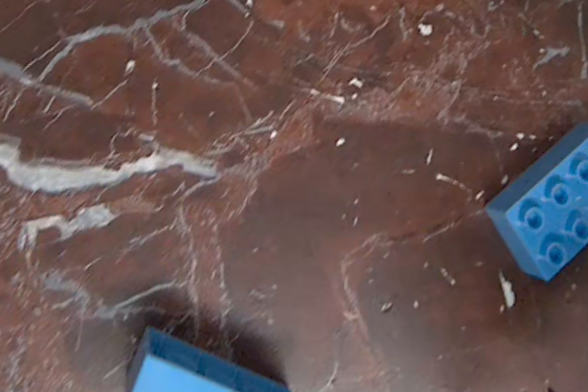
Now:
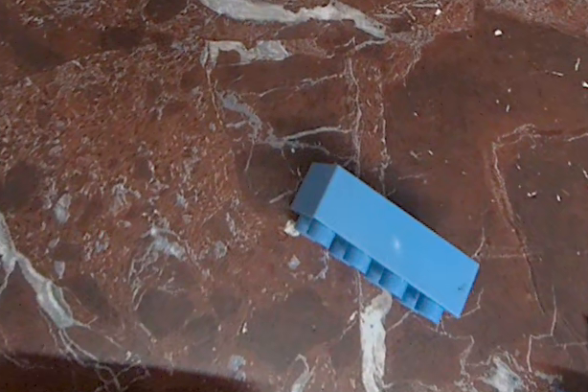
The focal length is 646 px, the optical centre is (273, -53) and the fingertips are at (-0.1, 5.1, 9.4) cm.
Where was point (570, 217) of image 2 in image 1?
[429, 322]
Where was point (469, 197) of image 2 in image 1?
[319, 325]
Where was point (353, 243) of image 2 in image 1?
out of view
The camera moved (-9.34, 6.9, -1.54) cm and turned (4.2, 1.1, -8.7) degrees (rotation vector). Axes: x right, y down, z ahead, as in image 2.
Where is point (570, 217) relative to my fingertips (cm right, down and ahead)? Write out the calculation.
Same point in image 1: (429, 322)
Lens distortion: small
Without the rotation = (429, 322) rotated by (-4.2, -1.1, 8.7) degrees = (359, 406)
Disparity in x = 359 - 570 = -211 px
Pixels from centre = 359 - 273 = 86 px
Depth = (focal length × move right - pixels from centre × move ahead) / disparity = (646 × (-9.34) - 86 × (-1.54)) / (-211) = (-6033.64 - (-132.44)) / (-211) = -5901.2 / (-211) = 28.0 cm
Right of the camera ≈ 12.9 cm
Down from the camera ≈ 10.9 cm
Offset = (right, down, depth) - fingertips = (12.9, 10.9, 28.0) - (-0.1, 5.1, 9.4) = (13.0, 5.8, 18.6) cm
Between the fingers? no
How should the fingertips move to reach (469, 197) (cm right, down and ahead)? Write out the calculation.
Same point in image 1: (319, 325)
Lens distortion: small
Without the rotation = (319, 325) rotated by (-4.2, -1.1, 8.7) degrees = (244, 393)
Disparity in x = 244 - 469 = -225 px
Pixels from centre = 244 - 273 = -29 px
Depth = (focal length × move right - pixels from centre × move ahead) / disparity = (646 × (-9.34) - (-29) × (-1.54)) / (-225) = (-6033.64 - 44.66) / (-225) = -6078.3 / (-225) = 27.0 cm
Right of the camera ≈ 8.2 cm
Down from the camera ≈ 9.8 cm
Offset = (right, down, depth) - fingertips = (8.2, 9.8, 27.0) - (-0.1, 5.1, 9.4) = (8.3, 4.7, 17.6) cm
Between the fingers? no
